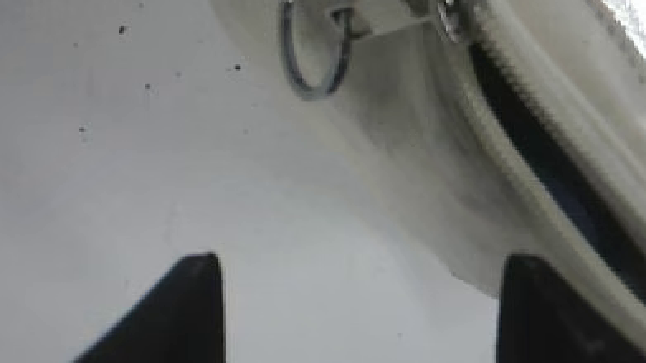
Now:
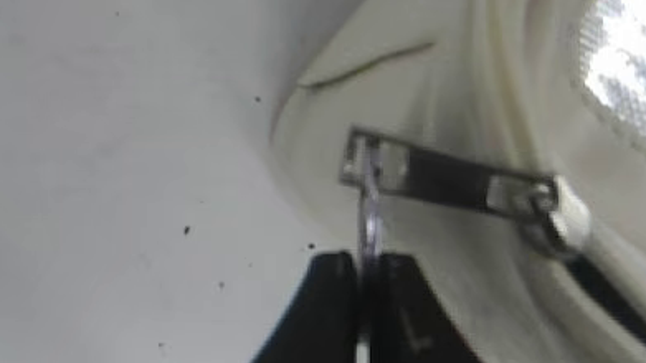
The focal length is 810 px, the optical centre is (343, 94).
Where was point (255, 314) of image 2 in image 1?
[175, 124]
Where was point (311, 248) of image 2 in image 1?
[237, 69]
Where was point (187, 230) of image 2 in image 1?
[122, 30]
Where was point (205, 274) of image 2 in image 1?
[132, 79]
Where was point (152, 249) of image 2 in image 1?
[83, 45]
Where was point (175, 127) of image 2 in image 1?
out of view
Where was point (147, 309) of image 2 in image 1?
[71, 101]
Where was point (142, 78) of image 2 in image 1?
out of view
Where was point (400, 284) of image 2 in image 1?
on the gripper
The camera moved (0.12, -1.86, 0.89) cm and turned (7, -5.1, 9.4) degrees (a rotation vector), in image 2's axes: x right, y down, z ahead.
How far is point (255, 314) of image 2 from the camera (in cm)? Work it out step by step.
Same point in image 1: (175, 124)
Lens distortion: small
With the camera's turn undone = (175, 124) rotated by (-7, 5.1, -9.4) degrees = (262, 244)
Parallax in y = 244 - 314 = -70 px
Pixels from centre = 244 - 94 = 150 px
Depth = (focal length · move down - pixels from centre · move ahead) / parallax = (810 · (-1.86) - 150 · 0.89) / (-70) = (-1506.6 - 133.5) / (-70) = -1640.1 / (-70) = 23.4 cm
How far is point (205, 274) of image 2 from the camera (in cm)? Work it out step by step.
Same point in image 1: (132, 79)
Lens distortion: small
With the camera's turn undone = (132, 79) rotated by (-7, 5.1, -9.4) degrees = (214, 206)
Parallax in y = 206 - 274 = -68 px
Pixels from centre = 206 - 94 = 112 px
Depth = (focal length · move down - pixels from centre · move ahead) / parallax = (810 · (-1.86) - 112 · 0.89) / (-68) = (-1506.6 - 99.68) / (-68) = -1606.28 / (-68) = 23.6 cm
